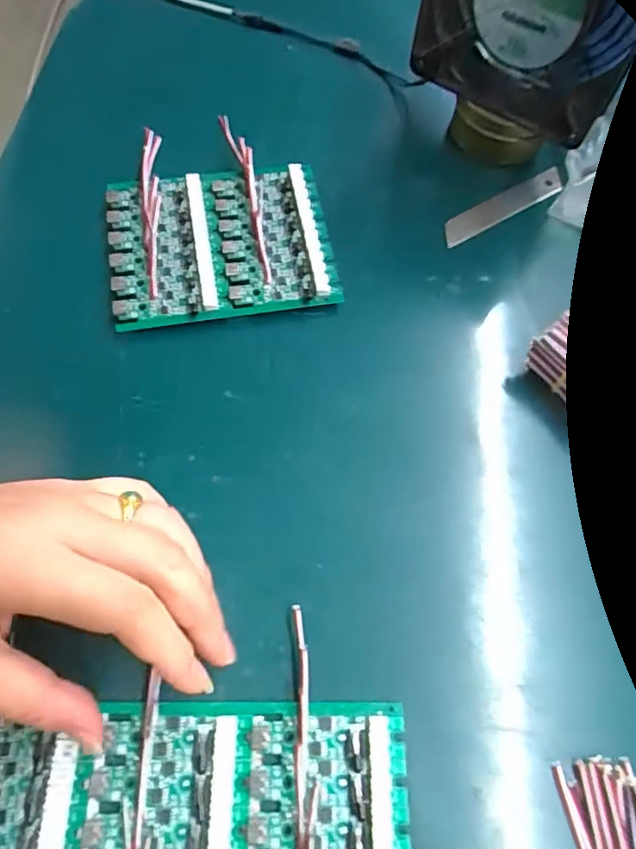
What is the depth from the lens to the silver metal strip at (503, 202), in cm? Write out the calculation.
Edge pixels: (445, 237), (560, 176)
Real size parallel to the image plane ≈ 8.2 cm
Size in the image = √((560 - 445)² + (237 - 176)²) = 130 px
Focal length ≈ 560 px
Depth = focal length × real size / size in the image = 560 × 8.2 / 130 = 35.3 cm
